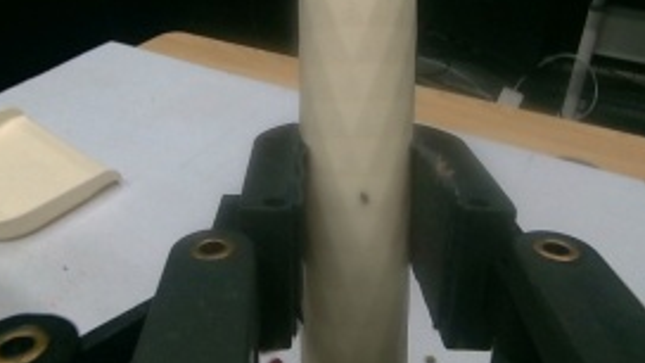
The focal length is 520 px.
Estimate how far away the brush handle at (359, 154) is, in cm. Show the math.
Physical size ≈ 1.9 cm
Opposite edges: (307, 154), (409, 154)
Size in the image = 409 - 307 = 102 px
Distance = focal length * physical size / size in the image = 520 * 1.9 / 102 = 9.7 cm
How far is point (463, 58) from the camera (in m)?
1.87
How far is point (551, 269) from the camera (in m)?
0.07
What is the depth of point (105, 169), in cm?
41.8
